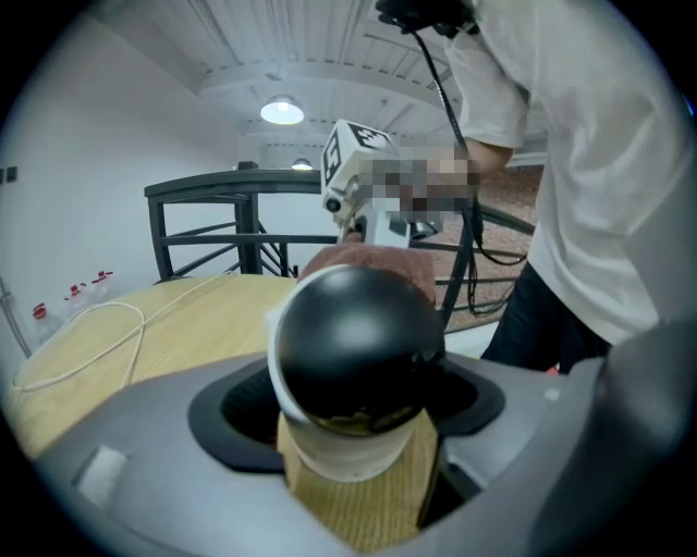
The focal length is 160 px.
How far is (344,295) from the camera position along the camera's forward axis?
0.088m

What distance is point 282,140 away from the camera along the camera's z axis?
2.928 metres

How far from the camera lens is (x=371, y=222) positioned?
123 millimetres

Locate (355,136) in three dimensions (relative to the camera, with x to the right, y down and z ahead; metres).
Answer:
(0.007, -0.122, 0.122)

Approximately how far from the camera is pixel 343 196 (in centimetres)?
16.1

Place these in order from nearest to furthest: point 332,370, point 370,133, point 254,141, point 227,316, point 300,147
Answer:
point 332,370
point 370,133
point 227,316
point 254,141
point 300,147

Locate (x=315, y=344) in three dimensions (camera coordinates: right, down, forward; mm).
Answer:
(-17, 37, 79)

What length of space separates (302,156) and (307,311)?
174.42 inches

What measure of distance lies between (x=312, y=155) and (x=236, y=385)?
4.451 m

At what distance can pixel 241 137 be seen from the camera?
7.133ft

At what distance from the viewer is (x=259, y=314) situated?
0.673ft

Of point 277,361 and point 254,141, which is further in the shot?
point 254,141

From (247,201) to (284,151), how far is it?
3225 mm

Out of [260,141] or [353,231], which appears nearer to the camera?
[353,231]

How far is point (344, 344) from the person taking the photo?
7.9 centimetres

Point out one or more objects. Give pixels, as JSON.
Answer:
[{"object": "round ceiling lamp", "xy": [281, 110]}]

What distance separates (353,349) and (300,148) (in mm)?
4520

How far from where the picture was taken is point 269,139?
2797mm
